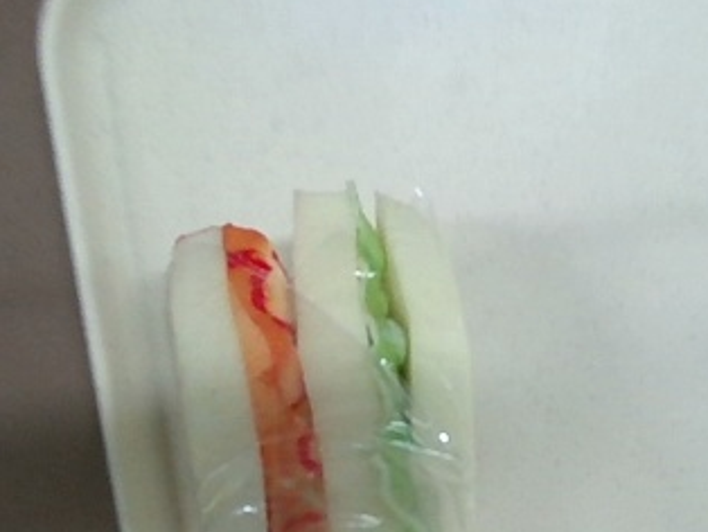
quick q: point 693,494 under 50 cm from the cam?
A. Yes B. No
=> A.
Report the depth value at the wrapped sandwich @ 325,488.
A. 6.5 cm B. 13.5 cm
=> B.
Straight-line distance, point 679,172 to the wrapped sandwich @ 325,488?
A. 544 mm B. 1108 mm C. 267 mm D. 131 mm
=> D.
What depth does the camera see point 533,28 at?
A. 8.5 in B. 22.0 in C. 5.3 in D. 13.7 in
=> A.
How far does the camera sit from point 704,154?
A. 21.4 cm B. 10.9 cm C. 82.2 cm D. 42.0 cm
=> A.
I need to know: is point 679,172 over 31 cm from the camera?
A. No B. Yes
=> A.
